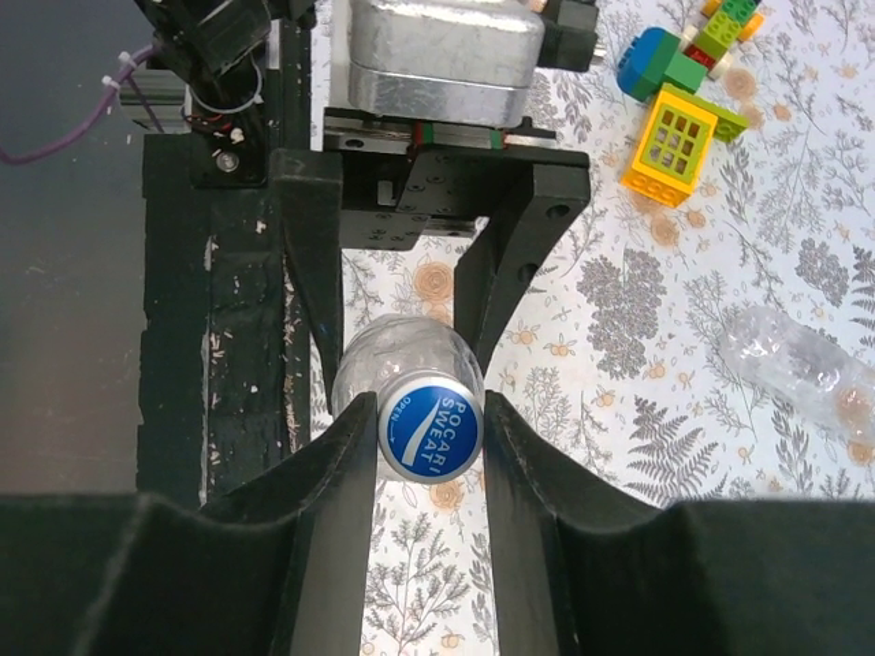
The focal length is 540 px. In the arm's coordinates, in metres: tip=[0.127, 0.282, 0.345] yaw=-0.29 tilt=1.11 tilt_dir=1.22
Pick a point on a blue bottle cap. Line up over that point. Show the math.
Blue bottle cap: pixel (431, 428)
Going straight down, the gripper lands at: (433, 403)
Error right in the picture ≈ -0.001 m
Error up in the picture ≈ -0.008 m
Picture right, in the arm's axes = (cos(yaw), sin(yaw)) = (cos(-0.29), sin(-0.29)) = (0.958, -0.286)
Picture up, in the arm's axes = (-sin(yaw), cos(yaw)) = (0.286, 0.958)
Move = error right × picture right + error up × picture up = -0.001 × (0.958, -0.286) + (-0.008) × (0.286, 0.958) = (-0.003, -0.007) m
Target = tip + move = (0.127, 0.282) + (-0.003, -0.007) = (0.124, 0.275) m
Length of the move = √((-0.003)² + (-0.007)²) = 0.008 m
Lined up already (within 0.02 m)? 0.008 < 0.02, so yes
